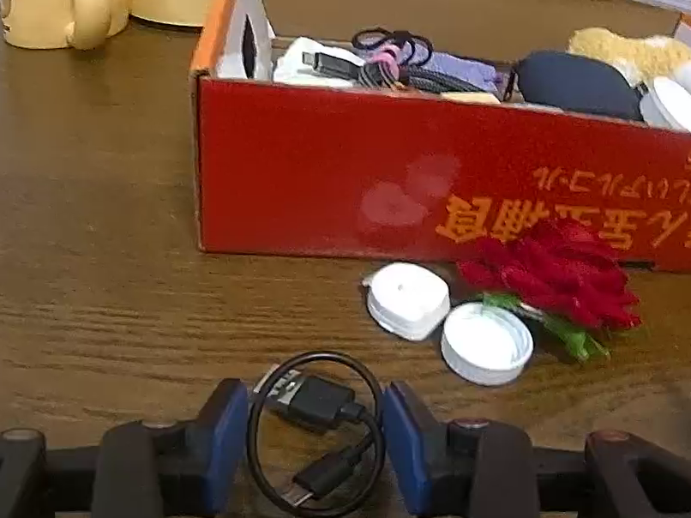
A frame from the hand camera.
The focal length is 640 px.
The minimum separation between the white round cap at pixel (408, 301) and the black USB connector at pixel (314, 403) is 0.045 meters.
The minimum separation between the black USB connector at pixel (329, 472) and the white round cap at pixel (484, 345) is 0.050 meters.
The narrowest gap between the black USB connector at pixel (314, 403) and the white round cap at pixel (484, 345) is 0.043 meters.
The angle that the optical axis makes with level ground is 39 deg.
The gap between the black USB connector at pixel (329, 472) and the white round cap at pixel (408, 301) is 0.056 meters.
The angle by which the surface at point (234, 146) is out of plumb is 2 deg.
